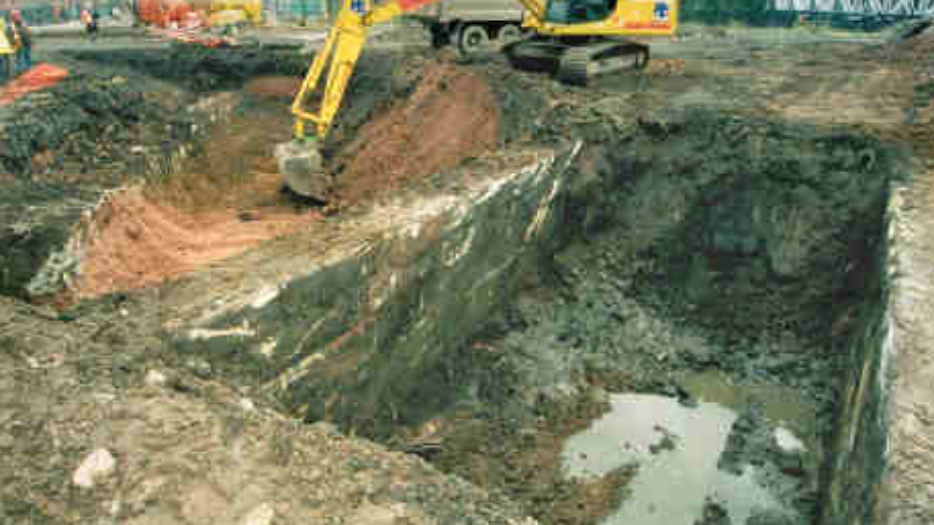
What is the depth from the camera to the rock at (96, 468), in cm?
313.9
